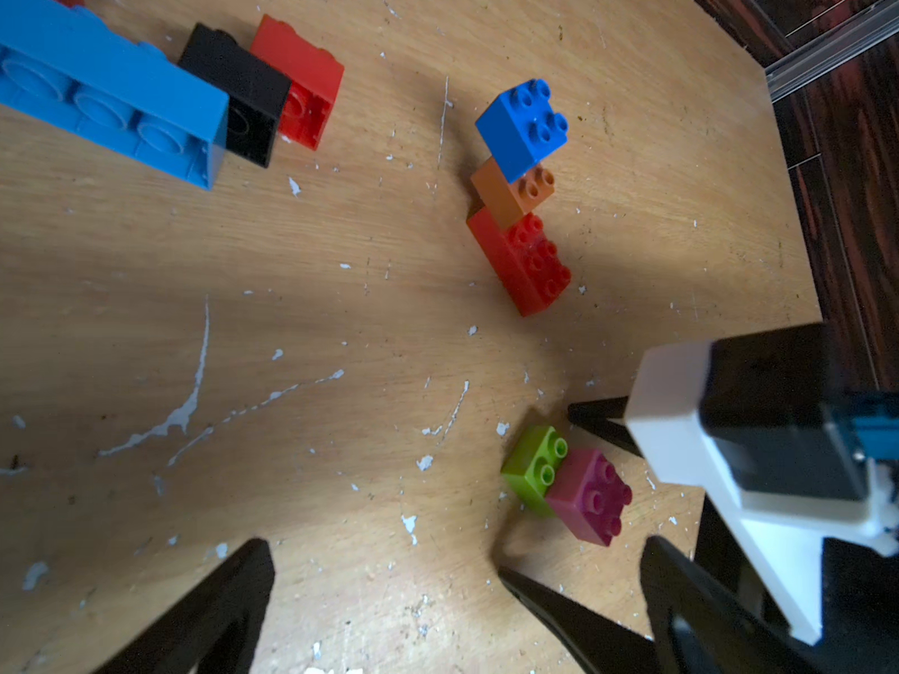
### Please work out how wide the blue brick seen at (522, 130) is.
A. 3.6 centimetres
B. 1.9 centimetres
A

